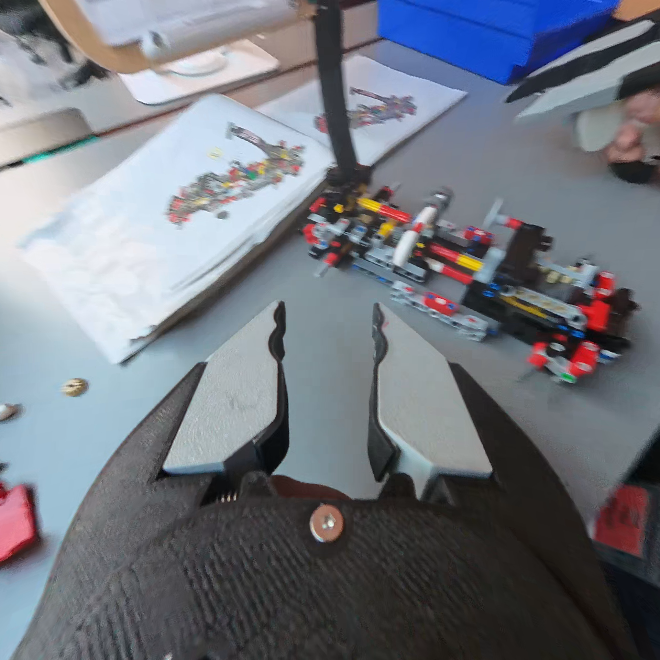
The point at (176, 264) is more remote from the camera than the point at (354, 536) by 18 centimetres.
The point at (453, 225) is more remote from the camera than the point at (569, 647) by 20 centimetres.
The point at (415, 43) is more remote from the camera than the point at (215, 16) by 12 centimetres.
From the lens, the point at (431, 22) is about 42 centimetres away.
